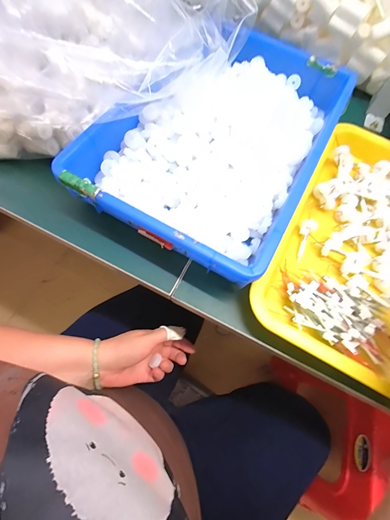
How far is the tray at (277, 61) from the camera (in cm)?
32.7
